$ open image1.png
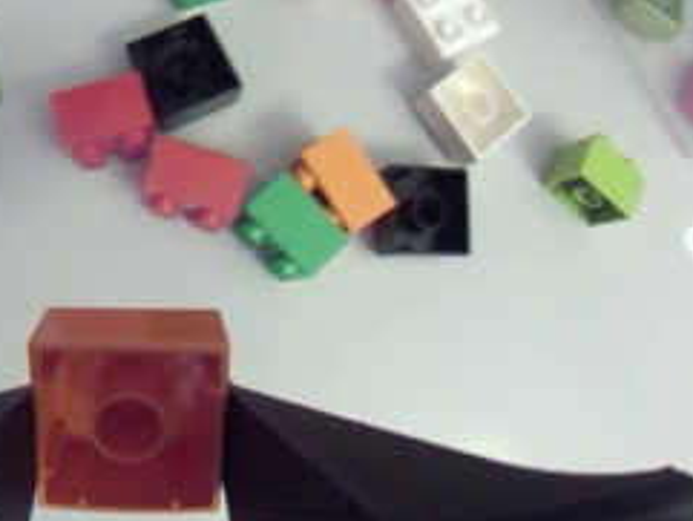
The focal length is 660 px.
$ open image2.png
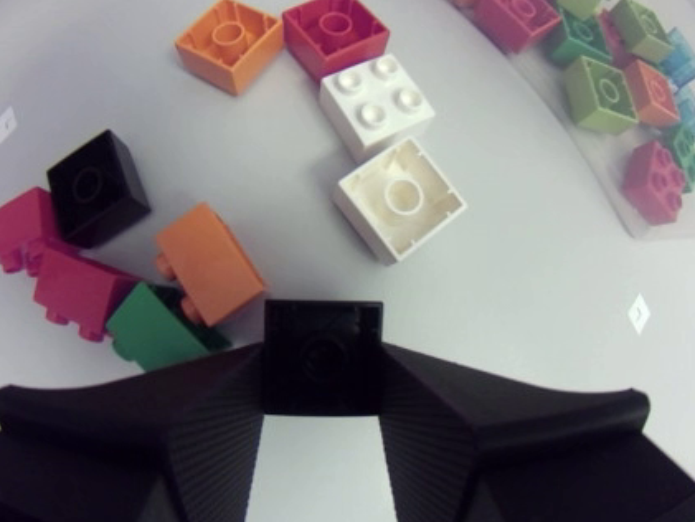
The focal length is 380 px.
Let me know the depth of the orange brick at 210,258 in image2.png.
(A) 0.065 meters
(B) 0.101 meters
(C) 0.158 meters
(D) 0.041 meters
B
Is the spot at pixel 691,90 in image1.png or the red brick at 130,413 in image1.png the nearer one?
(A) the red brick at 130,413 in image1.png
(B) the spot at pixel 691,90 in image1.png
A
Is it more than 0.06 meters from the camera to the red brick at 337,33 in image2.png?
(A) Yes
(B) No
A
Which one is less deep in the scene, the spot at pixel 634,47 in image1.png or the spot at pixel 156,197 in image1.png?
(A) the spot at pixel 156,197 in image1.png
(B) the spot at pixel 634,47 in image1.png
A
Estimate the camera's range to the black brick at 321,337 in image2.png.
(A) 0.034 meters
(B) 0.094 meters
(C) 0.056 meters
B
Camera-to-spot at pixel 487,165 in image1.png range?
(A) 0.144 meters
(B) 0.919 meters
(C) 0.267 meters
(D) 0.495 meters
C
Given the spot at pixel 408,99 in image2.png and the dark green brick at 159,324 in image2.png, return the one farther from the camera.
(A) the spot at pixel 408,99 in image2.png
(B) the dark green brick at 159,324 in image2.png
A
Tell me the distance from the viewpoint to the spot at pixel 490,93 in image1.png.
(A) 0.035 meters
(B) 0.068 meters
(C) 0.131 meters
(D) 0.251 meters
D
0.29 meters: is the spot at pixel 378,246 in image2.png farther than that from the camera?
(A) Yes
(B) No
B
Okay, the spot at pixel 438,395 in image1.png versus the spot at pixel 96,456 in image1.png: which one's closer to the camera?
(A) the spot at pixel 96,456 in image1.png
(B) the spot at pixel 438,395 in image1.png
A
